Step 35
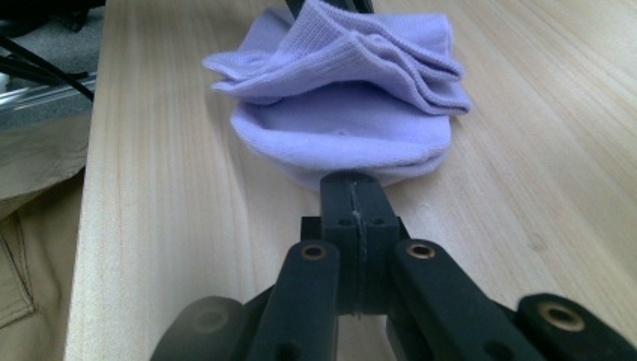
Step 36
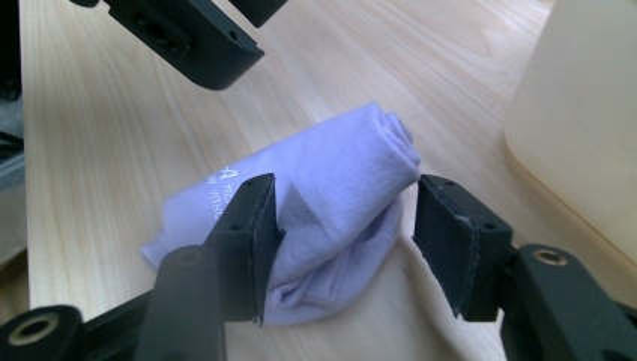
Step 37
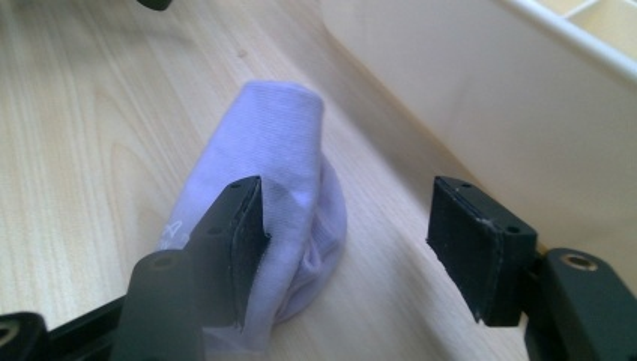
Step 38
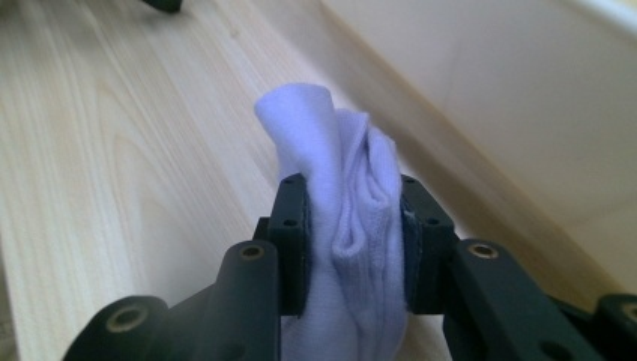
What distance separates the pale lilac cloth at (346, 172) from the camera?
95 millimetres.
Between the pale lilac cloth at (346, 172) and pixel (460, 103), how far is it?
53 millimetres.
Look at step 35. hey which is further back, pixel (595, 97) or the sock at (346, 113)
Pixel (595, 97).
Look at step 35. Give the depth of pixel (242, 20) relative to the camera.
176 millimetres.
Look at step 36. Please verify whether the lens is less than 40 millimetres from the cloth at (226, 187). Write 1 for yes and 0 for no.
0
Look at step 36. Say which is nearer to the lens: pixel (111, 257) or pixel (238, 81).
Pixel (111, 257).
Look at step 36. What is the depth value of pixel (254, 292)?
68 millimetres.
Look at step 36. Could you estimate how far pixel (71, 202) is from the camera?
154 millimetres.
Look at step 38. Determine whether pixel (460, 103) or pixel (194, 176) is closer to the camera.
Pixel (460, 103).
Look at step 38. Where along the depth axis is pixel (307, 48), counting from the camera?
165 millimetres.
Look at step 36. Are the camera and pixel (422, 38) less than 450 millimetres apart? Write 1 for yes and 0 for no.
1
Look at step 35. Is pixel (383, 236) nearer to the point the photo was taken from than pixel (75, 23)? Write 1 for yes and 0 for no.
1
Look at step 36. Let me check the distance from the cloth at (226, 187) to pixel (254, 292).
40 millimetres.
